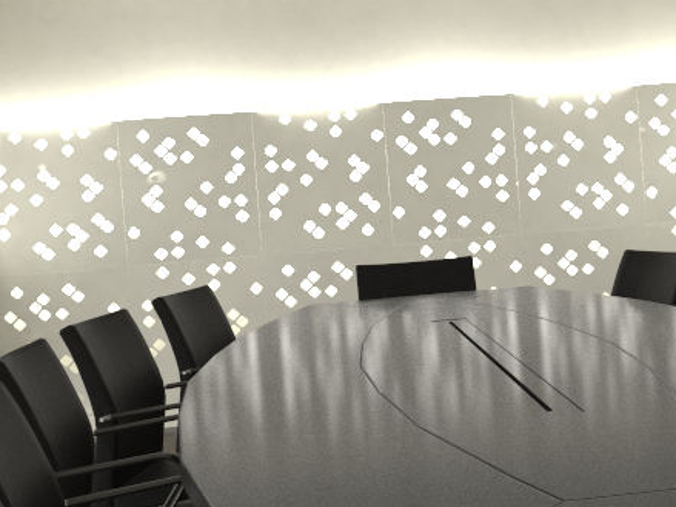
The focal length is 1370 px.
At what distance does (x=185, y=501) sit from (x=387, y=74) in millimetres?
3478

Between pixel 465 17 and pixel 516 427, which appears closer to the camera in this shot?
pixel 516 427

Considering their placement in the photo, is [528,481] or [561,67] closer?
[528,481]

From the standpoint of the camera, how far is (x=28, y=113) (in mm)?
6344

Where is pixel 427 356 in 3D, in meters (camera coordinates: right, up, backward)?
(0.19, -0.22, -2.86)

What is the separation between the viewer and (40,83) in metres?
6.34

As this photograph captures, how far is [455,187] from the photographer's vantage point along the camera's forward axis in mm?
6403

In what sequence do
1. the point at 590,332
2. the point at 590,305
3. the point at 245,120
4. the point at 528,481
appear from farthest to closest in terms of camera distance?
the point at 245,120
the point at 590,305
the point at 590,332
the point at 528,481

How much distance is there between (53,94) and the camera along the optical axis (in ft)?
20.8

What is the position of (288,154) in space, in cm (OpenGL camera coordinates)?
(-22, 45, -624)

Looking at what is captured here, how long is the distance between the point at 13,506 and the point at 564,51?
4.92 m

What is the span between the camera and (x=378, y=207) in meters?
6.40

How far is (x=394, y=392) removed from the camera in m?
2.41

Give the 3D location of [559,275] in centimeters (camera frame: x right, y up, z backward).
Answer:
(103, -10, -628)

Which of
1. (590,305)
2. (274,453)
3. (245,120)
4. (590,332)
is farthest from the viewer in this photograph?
(245,120)

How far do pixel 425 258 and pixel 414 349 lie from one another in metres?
3.28

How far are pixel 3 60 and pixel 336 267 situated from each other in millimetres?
1771

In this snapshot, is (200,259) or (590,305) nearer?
(590,305)

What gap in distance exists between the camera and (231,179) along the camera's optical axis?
638cm

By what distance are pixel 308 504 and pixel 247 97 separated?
489cm

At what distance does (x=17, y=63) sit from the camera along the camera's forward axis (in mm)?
6336

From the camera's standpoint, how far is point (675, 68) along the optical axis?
21.0ft

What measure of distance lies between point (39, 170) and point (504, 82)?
7.06 ft
